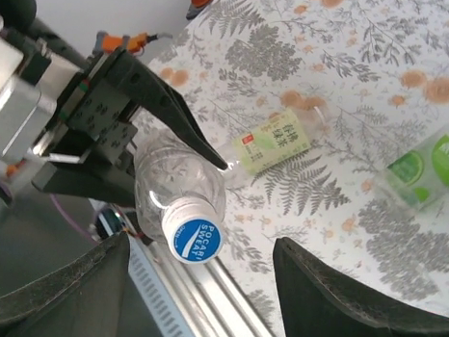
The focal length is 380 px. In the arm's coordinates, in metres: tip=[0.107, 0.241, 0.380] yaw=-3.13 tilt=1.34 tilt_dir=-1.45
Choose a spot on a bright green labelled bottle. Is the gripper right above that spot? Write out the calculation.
Bright green labelled bottle: at (430, 167)
Where the gripper would land: (343, 330)
Error right in the image: about 0.127 m
Error up in the image: about 0.162 m
Image right, in the arm's axes = (cos(yaw), sin(yaw)) = (cos(-3.13), sin(-3.13)) = (-1.000, -0.012)
Image up, in the arm's axes = (-sin(yaw), cos(yaw)) = (0.012, -1.000)
Move = error right * image right + error up * image up = 0.127 * (-1.000, -0.012) + 0.162 * (0.012, -1.000) = (-0.125, -0.164) m
Goal = tip + move = (0.107, 0.241) + (-0.125, -0.164) = (-0.018, 0.077) m
Distance to move = sqrt((-0.125)^2 + (-0.164)^2) = 0.206 m
Lined up (within 0.02 m)? 0.206 >= 0.02, so no
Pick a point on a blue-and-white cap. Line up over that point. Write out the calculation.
Blue-and-white cap: at (192, 239)
Where the gripper would land: (343, 330)
Error right in the image: about -0.023 m
Error up in the image: about 0.015 m
Image right, in the arm's axes = (cos(yaw), sin(yaw)) = (cos(-3.13), sin(-3.13)) = (-1.000, -0.012)
Image up, in the arm's axes = (-sin(yaw), cos(yaw)) = (0.012, -1.000)
Move = error right * image right + error up * image up = -0.023 * (-1.000, -0.012) + 0.015 * (0.012, -1.000) = (0.023, -0.015) m
Goal = tip + move = (0.107, 0.241) + (0.023, -0.015) = (0.130, 0.226) m
Distance to move = sqrt(0.023^2 + (-0.015)^2) = 0.027 m
Lined up before the move (within 0.02 m)? 0.027 >= 0.02, so no
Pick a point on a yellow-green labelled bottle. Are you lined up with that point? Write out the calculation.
Yellow-green labelled bottle: at (271, 142)
Where the gripper would land: (343, 330)
Error right in the image: about -0.052 m
Error up in the image: about 0.248 m
Image right, in the arm's axes = (cos(yaw), sin(yaw)) = (cos(-3.13), sin(-3.13)) = (-1.000, -0.012)
Image up, in the arm's axes = (-sin(yaw), cos(yaw)) = (0.012, -1.000)
Move = error right * image right + error up * image up = -0.052 * (-1.000, -0.012) + 0.248 * (0.012, -1.000) = (0.055, -0.247) m
Goal = tip + move = (0.107, 0.241) + (0.055, -0.247) = (0.162, -0.006) m
Distance to move = sqrt(0.055^2 + (-0.247)^2) = 0.253 m
Lined up (within 0.02 m)? 0.253 >= 0.02, so no
